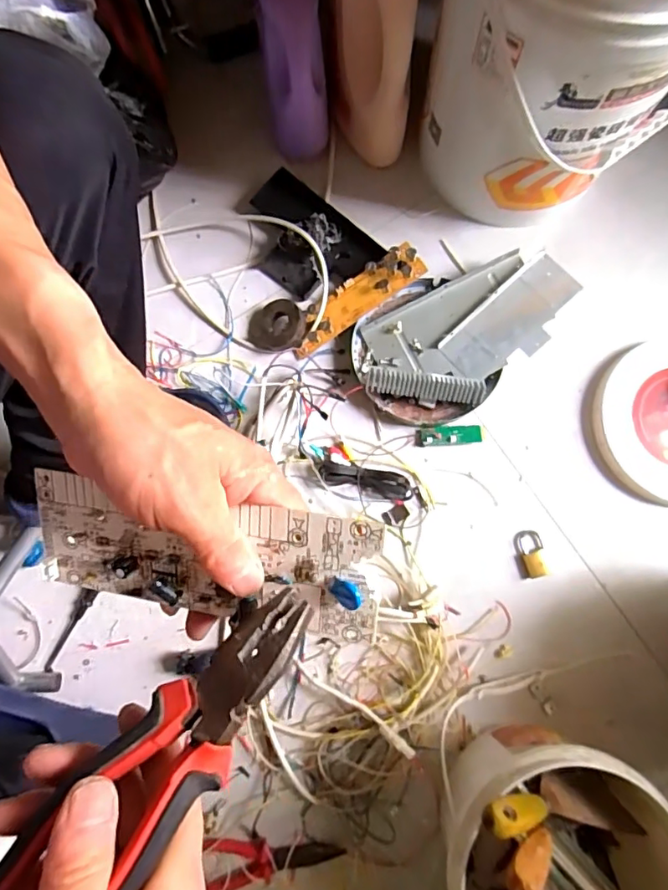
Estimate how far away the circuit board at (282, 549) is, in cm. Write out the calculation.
Edge pixels: (42, 532), (365, 583)
True size ≈ 17.0 cm
Apparent size = √((365 - 42)² + (583 - 532)²) = 327 px
Focal length ≈ 540 px
Depth = focal length · true size / apparent size = 540 · 17.0 / 327 = 28.1 cm
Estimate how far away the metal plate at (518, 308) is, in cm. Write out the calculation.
Edge pixels: (458, 374), (568, 272)
True size ≈ 19.9 cm
Apparent size = √((568 - 458)² + (374 - 272)²) = 150 px
Depth = focal length · true size / apparent size = 540 · 19.9 / 150 = 71.6 cm
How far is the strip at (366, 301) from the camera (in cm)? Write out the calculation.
Edge pixels: (295, 350), (421, 260)
True size ≈ 21.2 cm
Apparent size = √((421 - 295)² + (350 - 260)²) = 155 px
Depth = focal length · true size / apparent size = 540 · 21.2 / 155 = 73.9 cm
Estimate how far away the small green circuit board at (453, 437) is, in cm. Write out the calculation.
Edge pixels: (414, 438), (482, 433)
True size ≈ 9.1 cm
Apparent size = √((482 - 414)² + (438 - 433)²) = 68 px
Depth = focal length · true size / apparent size = 540 · 9.1 / 68 = 72.3 cm
